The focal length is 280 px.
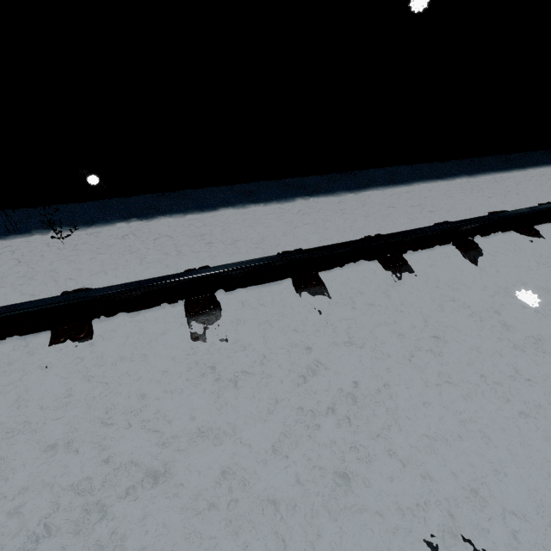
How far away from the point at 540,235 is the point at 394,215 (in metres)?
1.49

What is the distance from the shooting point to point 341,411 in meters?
1.59

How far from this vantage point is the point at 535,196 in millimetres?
3494

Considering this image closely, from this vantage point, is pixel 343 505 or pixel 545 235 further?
pixel 545 235

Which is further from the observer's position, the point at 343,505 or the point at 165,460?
the point at 165,460

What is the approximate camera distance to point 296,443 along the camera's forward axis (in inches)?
57.3

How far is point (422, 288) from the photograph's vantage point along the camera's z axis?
228cm

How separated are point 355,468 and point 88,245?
103 inches

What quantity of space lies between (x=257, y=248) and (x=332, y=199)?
1.42 m

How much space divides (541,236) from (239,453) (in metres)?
3.56

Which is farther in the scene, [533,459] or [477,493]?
[533,459]

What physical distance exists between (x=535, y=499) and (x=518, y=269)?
1892mm

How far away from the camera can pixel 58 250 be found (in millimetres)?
2355

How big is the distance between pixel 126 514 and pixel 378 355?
1.59m

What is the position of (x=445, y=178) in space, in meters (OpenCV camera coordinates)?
(2.45, -1.40, 3.97)

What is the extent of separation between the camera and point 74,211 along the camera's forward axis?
9.53 ft

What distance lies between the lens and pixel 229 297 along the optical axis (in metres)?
2.09

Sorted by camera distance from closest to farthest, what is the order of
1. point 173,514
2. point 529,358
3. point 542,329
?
point 173,514, point 529,358, point 542,329

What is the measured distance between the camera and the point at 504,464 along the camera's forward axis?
1441 millimetres

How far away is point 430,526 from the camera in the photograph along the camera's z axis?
1.26 metres

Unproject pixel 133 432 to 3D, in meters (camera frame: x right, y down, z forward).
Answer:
(-0.75, 0.83, 1.45)

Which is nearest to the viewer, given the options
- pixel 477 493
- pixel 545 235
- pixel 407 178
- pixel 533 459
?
pixel 477 493

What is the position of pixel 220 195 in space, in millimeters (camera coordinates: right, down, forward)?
(-651, -948, 3279)
